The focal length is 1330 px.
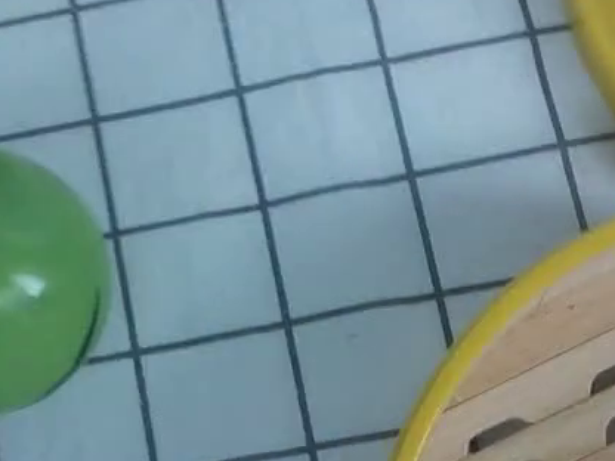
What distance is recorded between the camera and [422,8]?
43.4 centimetres

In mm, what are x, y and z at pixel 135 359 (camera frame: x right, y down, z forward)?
(-51, 39, 395)

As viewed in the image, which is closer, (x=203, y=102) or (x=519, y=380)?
(x=519, y=380)

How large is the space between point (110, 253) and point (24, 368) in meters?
0.07

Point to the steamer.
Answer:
(442, 415)

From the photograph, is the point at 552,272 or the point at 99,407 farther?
the point at 99,407

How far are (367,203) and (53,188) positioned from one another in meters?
0.10

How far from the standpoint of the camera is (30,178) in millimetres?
352

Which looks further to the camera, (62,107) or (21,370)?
(62,107)

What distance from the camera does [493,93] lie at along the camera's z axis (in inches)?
16.65

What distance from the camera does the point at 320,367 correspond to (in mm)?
393

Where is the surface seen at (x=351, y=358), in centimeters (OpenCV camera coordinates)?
(1.3, 3.8, 39.4)

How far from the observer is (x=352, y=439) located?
0.39m

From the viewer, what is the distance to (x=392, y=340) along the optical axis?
39.6 centimetres

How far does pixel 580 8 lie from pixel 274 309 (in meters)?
0.13

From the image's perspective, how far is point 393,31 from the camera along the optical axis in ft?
1.42

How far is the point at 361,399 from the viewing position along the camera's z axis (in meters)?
0.39

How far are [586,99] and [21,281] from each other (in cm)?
18.3
